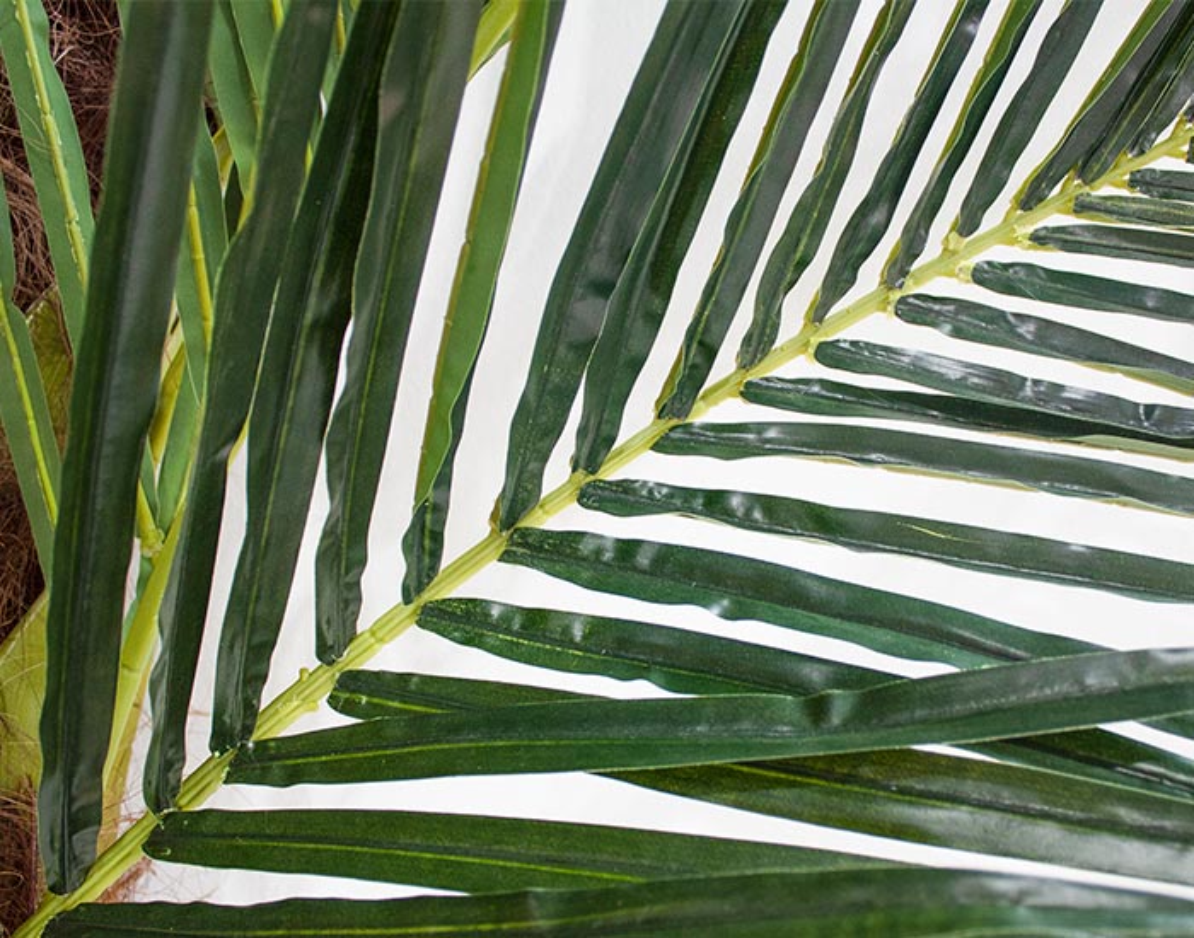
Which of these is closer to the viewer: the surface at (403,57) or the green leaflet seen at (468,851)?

The surface at (403,57).

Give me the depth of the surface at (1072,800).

Approximately 561 mm.

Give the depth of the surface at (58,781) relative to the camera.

Approximately 596 mm.

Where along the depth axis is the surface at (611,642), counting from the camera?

Approximately 668 mm.

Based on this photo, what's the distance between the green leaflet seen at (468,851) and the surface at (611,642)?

Approximately 116 mm.

